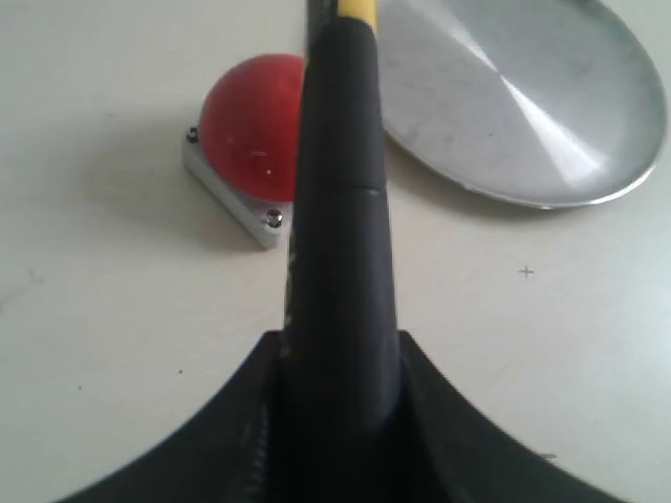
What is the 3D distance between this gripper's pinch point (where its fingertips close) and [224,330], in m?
0.172

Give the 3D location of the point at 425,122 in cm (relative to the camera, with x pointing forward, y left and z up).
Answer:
(37.6, -6.6, 7.7)

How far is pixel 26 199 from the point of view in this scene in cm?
29.4

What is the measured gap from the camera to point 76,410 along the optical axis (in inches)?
9.80

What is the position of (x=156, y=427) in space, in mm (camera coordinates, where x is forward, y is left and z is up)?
(252, 86, -96)

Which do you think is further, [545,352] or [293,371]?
[545,352]

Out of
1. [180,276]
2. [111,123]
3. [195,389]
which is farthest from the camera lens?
[111,123]

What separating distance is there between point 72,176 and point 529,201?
0.285m

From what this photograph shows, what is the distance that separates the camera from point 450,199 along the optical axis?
13.72 inches

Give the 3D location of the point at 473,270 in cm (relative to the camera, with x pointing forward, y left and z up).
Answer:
(32.5, -8.8, -2.7)

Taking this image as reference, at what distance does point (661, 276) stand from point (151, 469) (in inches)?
14.74

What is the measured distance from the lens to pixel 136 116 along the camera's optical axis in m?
0.333

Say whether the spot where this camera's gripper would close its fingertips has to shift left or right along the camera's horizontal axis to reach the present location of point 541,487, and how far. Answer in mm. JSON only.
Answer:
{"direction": "right", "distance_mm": 23}

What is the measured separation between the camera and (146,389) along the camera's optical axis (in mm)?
259

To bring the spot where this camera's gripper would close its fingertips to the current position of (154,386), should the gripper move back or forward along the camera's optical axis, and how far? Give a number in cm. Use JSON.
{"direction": "forward", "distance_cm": 14.0}

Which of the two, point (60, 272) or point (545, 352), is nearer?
point (60, 272)

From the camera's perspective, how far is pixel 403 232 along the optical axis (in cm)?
33.0

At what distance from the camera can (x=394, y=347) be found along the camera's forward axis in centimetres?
9.3

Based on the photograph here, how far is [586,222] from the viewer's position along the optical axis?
0.360 m

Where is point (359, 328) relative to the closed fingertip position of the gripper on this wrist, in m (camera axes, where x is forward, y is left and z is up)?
(-0.030, -0.003, 0.014)

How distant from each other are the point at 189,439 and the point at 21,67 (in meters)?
0.346

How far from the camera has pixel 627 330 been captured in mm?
325

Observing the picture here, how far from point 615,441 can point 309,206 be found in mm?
275

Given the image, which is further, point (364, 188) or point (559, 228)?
point (559, 228)

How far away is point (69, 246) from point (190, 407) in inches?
4.37

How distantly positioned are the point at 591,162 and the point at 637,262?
79 mm

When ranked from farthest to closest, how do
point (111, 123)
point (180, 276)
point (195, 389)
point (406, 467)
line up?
point (111, 123)
point (180, 276)
point (195, 389)
point (406, 467)
